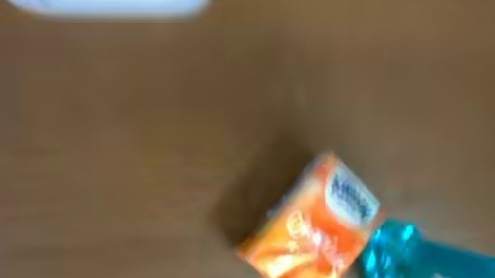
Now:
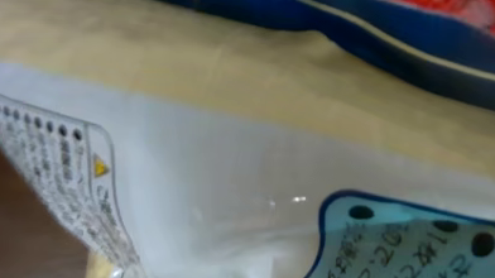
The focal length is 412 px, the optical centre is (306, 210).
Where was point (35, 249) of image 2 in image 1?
out of view
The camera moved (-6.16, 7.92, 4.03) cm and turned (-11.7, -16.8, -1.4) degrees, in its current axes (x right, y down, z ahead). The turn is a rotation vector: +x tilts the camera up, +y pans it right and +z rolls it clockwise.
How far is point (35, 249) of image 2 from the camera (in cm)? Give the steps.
Same point in image 1: out of view, so can't triangulate
Estimated depth ~ 22.1 cm
